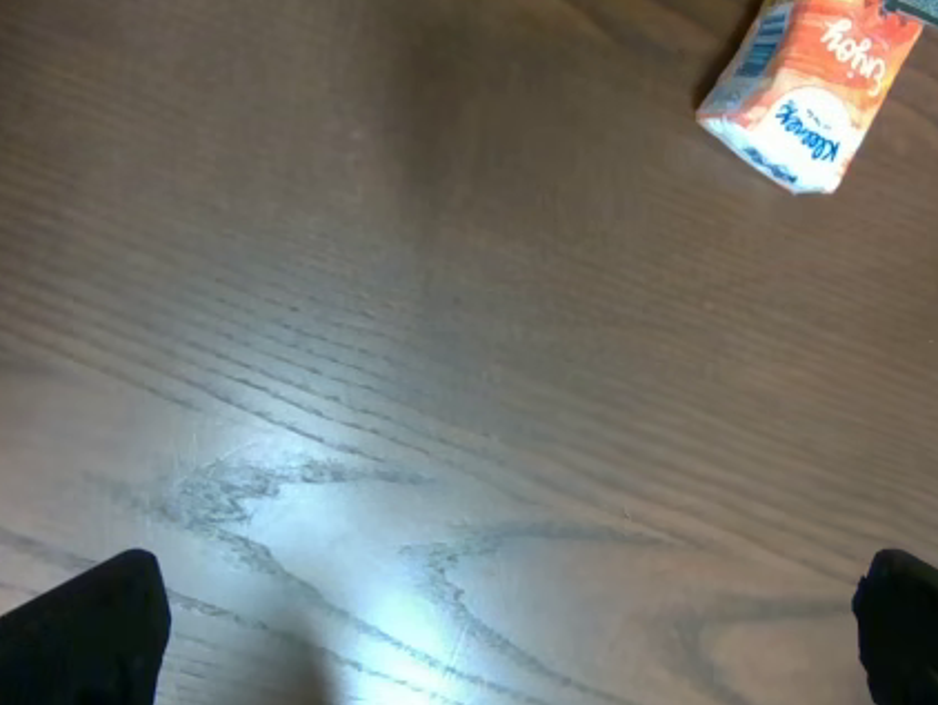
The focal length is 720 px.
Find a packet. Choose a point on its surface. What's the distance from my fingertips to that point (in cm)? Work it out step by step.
Where the fingertips would meet: at (498, 593), depth ≈ 9.5 cm
Packet: at (790, 110), depth ≈ 24.5 cm
Forward = object depth - fingertip depth = 24.5 - 9.5 = 15.0 cm
Right of the fingertips ≈ 9.8 cm
Down from the fingertips ≈ -11.1 cm
Total distance = √(forward² + right² + down²) = √(15.0² + 9.8² + (-11.1)²) = 21.1 cm
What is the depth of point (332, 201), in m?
0.266
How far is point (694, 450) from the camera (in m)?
0.299
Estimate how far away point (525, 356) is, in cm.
28.4
